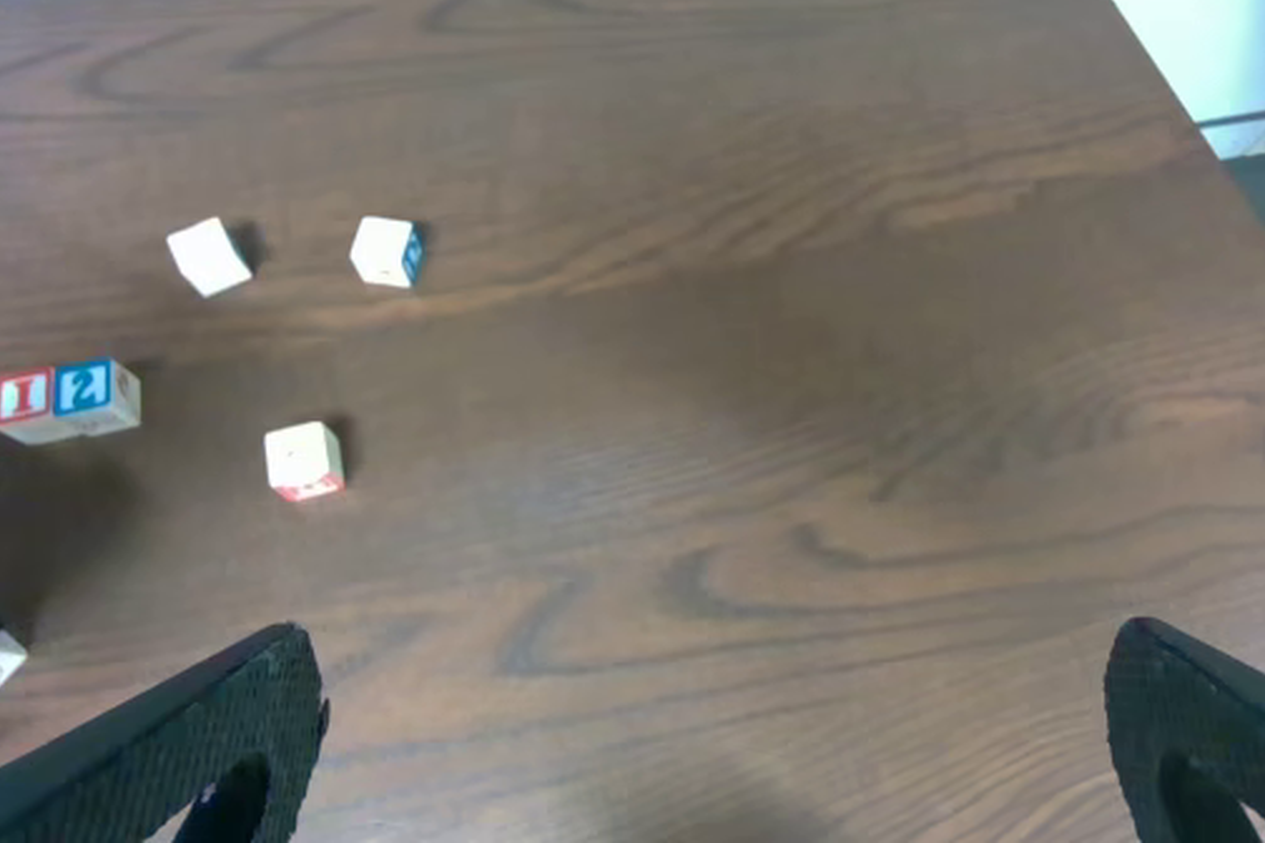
Robot gripper fingers open to 20 millimetres: is the cube @ (387, 249) too wide to fit between them?
=> yep
In the image, should the cube @ (387, 249) move up or down to reach the block @ (302, 445)?
=> down
Which way must the cube @ (387, 249) move to be centred horizontally in the photo, right or left?
=> right
